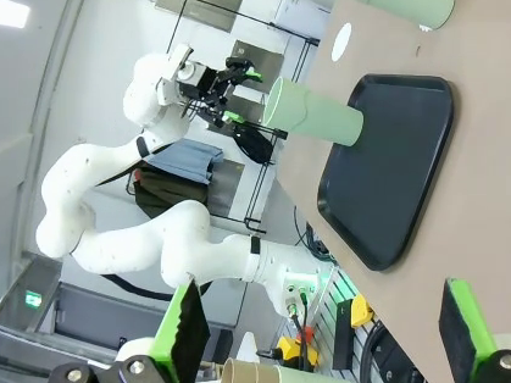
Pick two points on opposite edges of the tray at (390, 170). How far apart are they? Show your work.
True size ≈ 26.4 cm
Edge pixels: (353, 250), (415, 76)
Size in pixels = √((415 - 353)² + (250 - 76)²) = 185 px
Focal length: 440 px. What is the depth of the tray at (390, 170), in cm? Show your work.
Depth = focal length × true size / size in pixels = 440 × 26.4 / 185 = 62.8 cm
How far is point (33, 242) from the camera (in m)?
4.096
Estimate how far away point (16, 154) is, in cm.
332.0
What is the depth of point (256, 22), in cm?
423.4
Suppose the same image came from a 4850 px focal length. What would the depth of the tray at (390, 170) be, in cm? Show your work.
Depth = focal length × true size / size in pixels = 4850 × 26.4 / 185 = 692.1 cm
